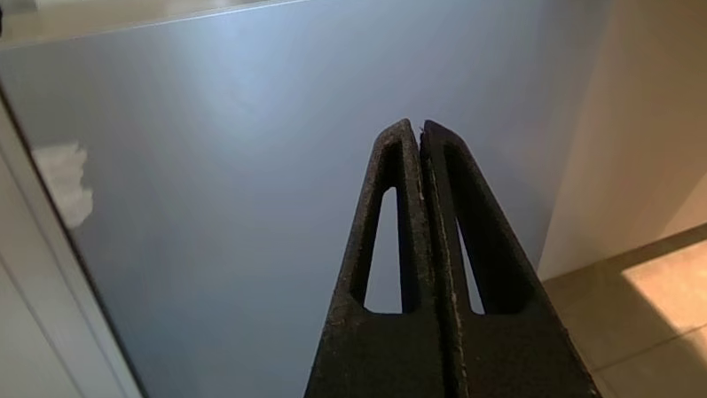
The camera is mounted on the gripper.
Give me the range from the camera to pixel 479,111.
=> 0.664 m or so.
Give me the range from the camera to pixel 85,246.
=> 0.594 m or so.
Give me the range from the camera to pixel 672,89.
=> 0.897 m or so.
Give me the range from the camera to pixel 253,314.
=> 0.753 m or so.
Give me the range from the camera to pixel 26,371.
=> 0.798 m or so.
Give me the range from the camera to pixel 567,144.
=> 0.759 m or so.
